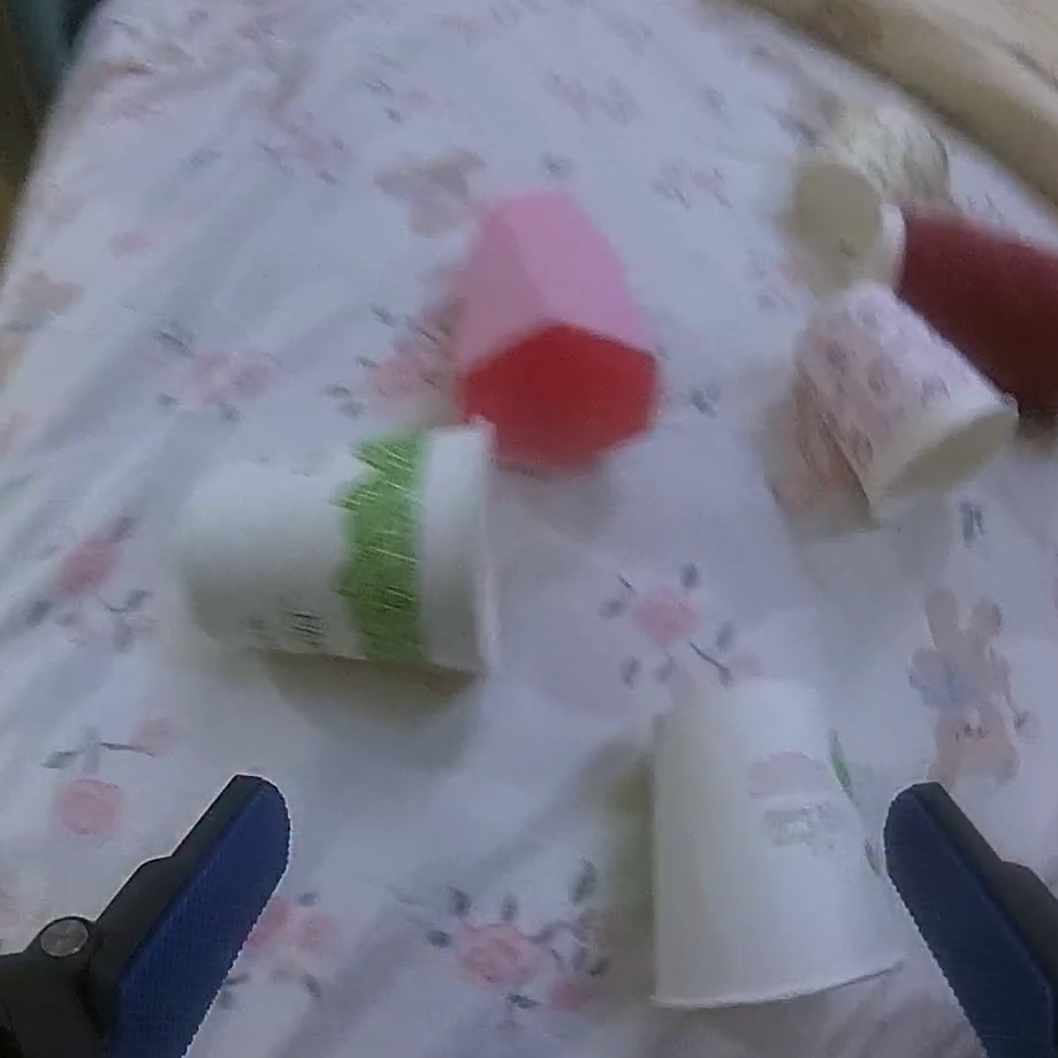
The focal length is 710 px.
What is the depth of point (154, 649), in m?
0.196
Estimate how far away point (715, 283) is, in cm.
29.2
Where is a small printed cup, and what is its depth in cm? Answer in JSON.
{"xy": [352, 554], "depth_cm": 16.3}
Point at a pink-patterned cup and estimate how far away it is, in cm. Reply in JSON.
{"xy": [910, 408], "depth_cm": 21.6}
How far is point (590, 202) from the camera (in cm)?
29.9
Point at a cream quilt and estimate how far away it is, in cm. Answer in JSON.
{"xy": [1050, 91], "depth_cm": 32.8}
